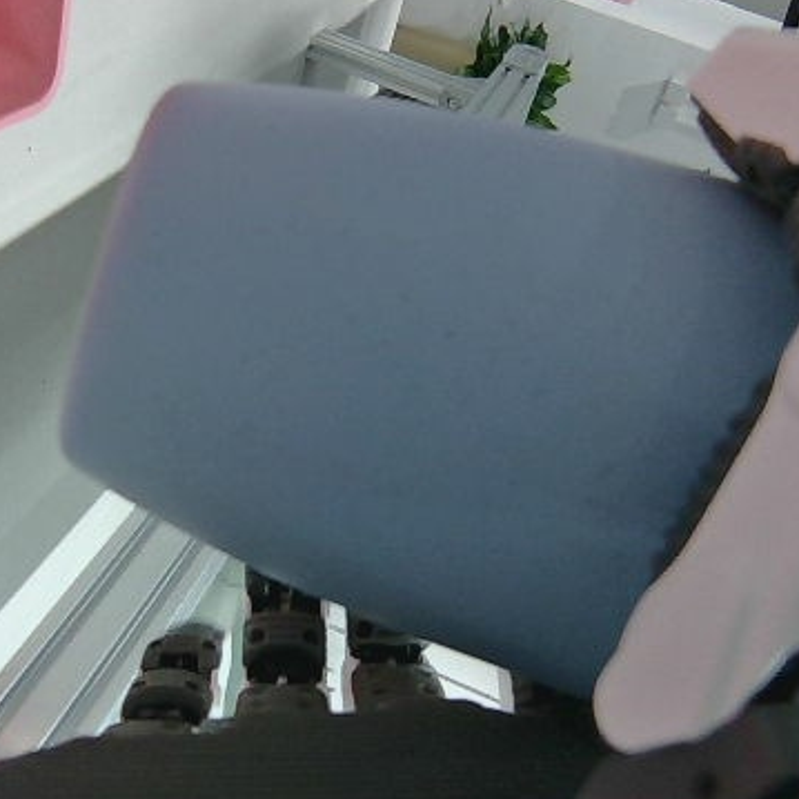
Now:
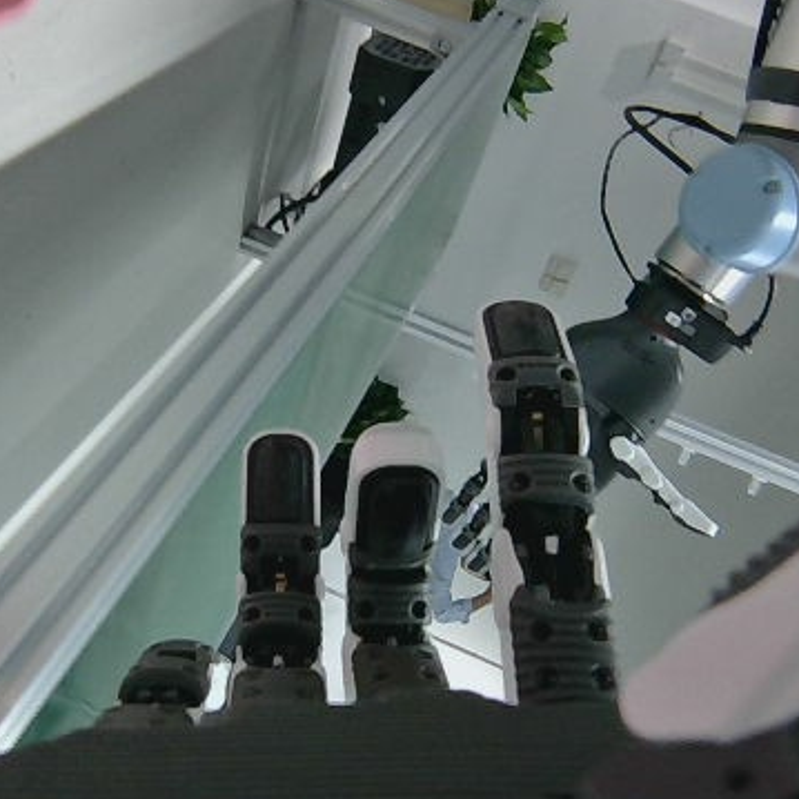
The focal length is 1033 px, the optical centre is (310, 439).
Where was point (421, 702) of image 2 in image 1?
on the gripper
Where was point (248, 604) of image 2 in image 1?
on the gripper
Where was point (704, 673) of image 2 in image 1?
on the gripper
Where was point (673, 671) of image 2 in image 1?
on the gripper
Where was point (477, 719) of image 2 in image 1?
on the gripper
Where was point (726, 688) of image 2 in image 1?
on the gripper
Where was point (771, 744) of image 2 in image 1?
on the gripper
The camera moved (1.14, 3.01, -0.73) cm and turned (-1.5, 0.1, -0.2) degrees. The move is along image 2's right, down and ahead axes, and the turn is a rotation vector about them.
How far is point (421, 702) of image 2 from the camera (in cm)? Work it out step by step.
Same point in image 1: it moves with the camera, so can't triangulate
Depth by eye ≈ 11.0 cm
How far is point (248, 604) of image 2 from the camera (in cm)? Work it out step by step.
Same point in image 1: it moves with the camera, so can't triangulate
Depth by eye ≈ 22.1 cm
